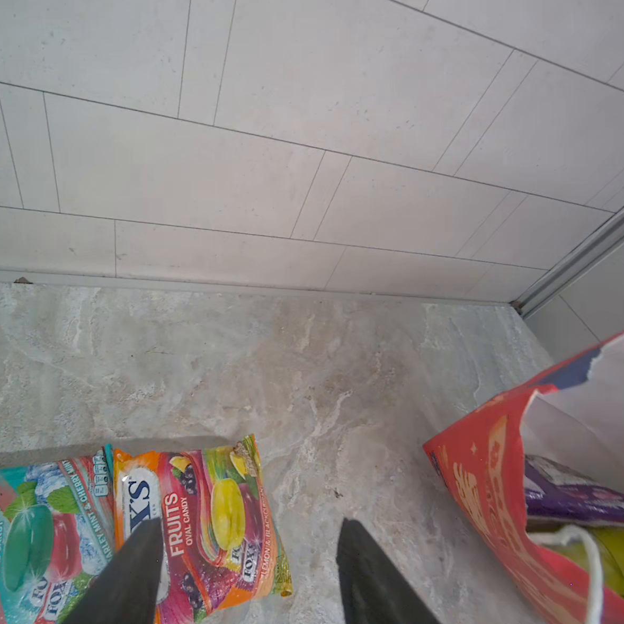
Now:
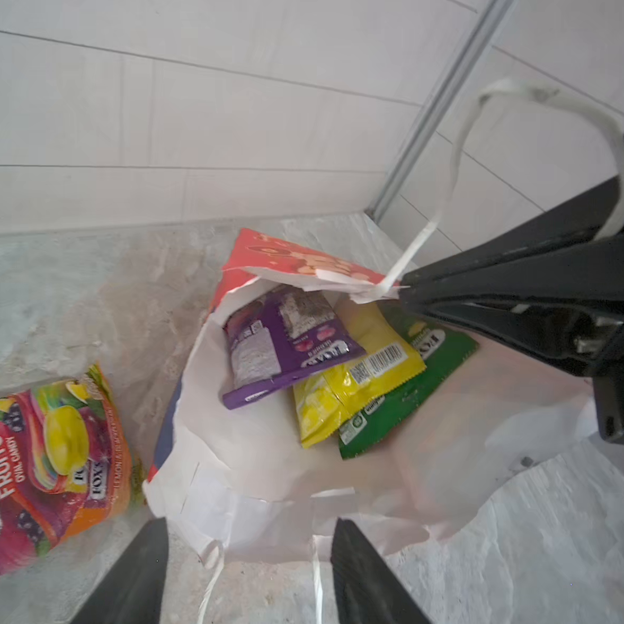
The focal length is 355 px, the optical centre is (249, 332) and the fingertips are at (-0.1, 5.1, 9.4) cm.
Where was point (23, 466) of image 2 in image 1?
[192, 530]
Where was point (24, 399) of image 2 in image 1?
[197, 462]
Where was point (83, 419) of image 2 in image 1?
[242, 496]
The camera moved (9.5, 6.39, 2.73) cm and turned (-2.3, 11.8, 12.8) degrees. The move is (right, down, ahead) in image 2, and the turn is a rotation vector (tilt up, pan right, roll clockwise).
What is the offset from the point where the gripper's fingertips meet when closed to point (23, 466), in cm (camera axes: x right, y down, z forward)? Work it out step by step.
Match in image 1: (192, 530)
Lens distortion: small
Corrected for the turn = (192, 530) rotated by (2.3, -11.8, -12.8) degrees = (162, 536)
Shift in x = 162 - 23 = 139 px
Pixels from centre = 162 - 249 = -87 px
Depth = (focal length * move right - pixels from centre * move ahead) / shift = (355 * 9.5 - (-87) * 2.73) / 139 = (3372.5 - (-237.51)) / 139 = 3610.01 / 139 = 26.0 cm
Right of the camera ≈ -16.5 cm
Down from the camera ≈ 9.1 cm
From the fingertips = (right, down, depth) - fingertips = (-16.5, 9.1, 26.0) - (-0.1, 5.1, 9.4) = (-16.4, 4.0, 16.6) cm
Between the fingers? no
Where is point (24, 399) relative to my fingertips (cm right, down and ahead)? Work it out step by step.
Match in image 1: (197, 462)
Lens distortion: small
Corrected for the turn = (197, 462) rotated by (2.3, -11.8, -12.8) degrees = (151, 468)
Shift in x = 151 - 24 = 127 px
Pixels from centre = 151 - 249 = -98 px
Depth = (focal length * move right - pixels from centre * move ahead) / shift = (355 * 9.5 - (-98) * 2.73) / 127 = (3372.5 - (-267.54)) / 127 = 3640.04 / 127 = 28.7 cm
Right of the camera ≈ -18.1 cm
Down from the camera ≈ 5.0 cm
From the fingertips = (right, down, depth) - fingertips = (-18.1, 5.0, 28.7) - (-0.1, 5.1, 9.4) = (-18.0, -0.1, 19.3) cm
Between the fingers? no
